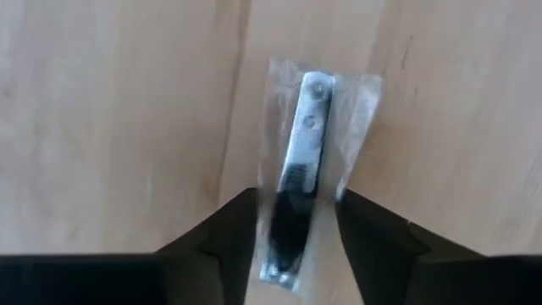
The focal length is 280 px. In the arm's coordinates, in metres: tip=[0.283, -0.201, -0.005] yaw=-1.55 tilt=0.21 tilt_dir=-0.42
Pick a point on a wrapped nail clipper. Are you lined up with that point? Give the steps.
Wrapped nail clipper: at (302, 173)
Going straight down, the gripper lands at: (298, 202)
Error right in the image: about -0.001 m
Error up in the image: about 0.015 m
Image right, in the arm's axes = (cos(yaw), sin(yaw)) = (cos(-1.55), sin(-1.55)) = (0.021, -1.000)
Image up, in the arm's axes = (-sin(yaw), cos(yaw)) = (1.000, 0.021)
Move = error right * image right + error up * image up = -0.001 * (0.021, -1.000) + 0.015 * (1.000, 0.021) = (0.015, 0.001) m
New position = tip + move = (0.283, -0.201) + (0.015, 0.001) = (0.298, -0.200) m
Length of the move = sqrt(0.015^2 + 0.001^2) = 0.015 m
Lined up (within 0.02 m)? 0.015 < 0.02, so yes
